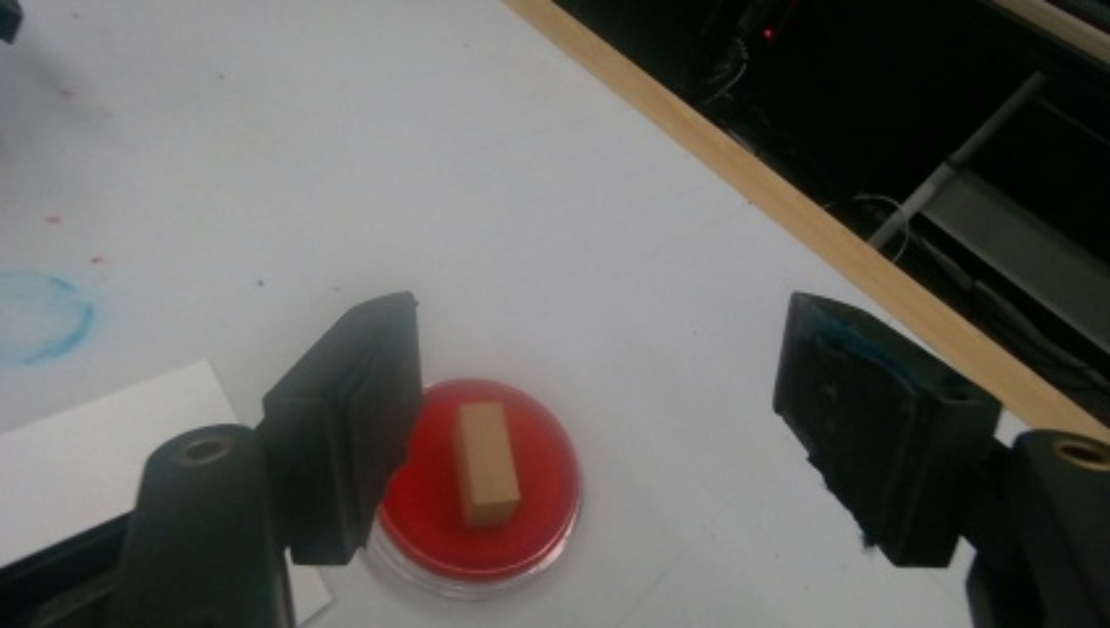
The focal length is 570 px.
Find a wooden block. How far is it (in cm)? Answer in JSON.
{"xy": [483, 464], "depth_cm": 17.9}
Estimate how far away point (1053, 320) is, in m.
1.37
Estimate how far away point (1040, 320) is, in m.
1.39
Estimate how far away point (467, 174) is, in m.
0.33
